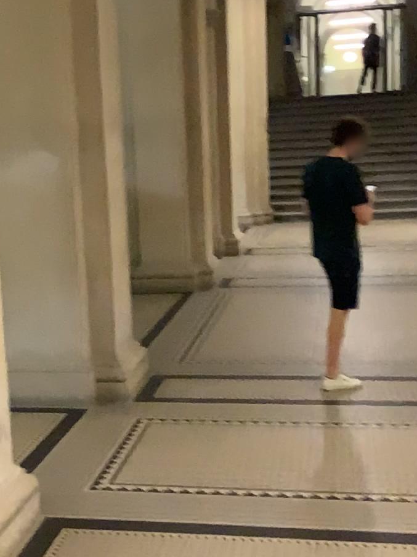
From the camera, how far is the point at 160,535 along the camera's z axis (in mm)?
4365

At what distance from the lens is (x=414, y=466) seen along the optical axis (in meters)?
5.02

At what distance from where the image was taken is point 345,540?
4240 millimetres

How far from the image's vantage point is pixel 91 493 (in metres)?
4.84
